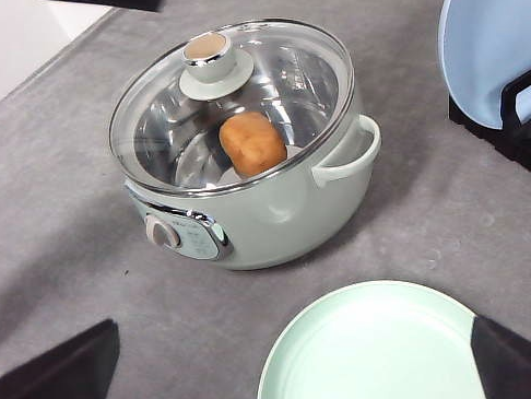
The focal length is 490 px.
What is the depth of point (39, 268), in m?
0.583
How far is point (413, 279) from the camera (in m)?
0.460
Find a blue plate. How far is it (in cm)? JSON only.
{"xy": [516, 9], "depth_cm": 49.1}
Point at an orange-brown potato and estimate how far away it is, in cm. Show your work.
Pixel: (250, 140)
Opposite edges: (227, 154), (275, 130)
Apparent span = √((275 - 227)² + (154 - 130)²) = 54 px
Actual span ≈ 5.5 cm
Depth = focal length × actual span / apparent span = 490 × 5.5 / 54 = 49.9 cm
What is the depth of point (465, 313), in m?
0.401
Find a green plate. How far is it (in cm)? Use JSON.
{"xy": [369, 391], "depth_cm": 39.9}
